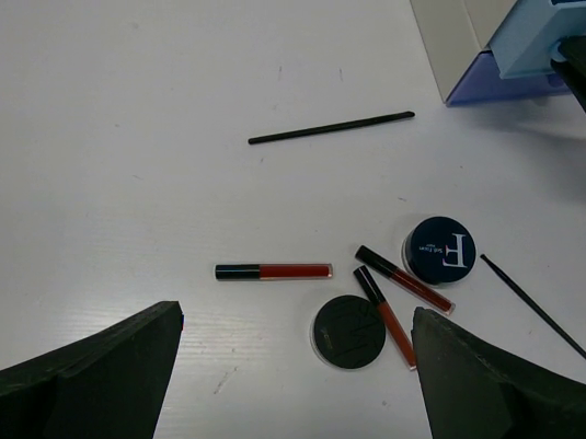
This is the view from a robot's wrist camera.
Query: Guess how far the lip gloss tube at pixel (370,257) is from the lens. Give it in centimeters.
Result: Approx. 39.9 centimeters
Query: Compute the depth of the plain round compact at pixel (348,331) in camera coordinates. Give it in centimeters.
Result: Approx. 36.1 centimeters
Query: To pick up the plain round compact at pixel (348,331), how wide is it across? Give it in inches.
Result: Approx. 2.4 inches
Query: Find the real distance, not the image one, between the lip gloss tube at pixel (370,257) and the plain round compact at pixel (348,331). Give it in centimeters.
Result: Approx. 7.7 centimeters
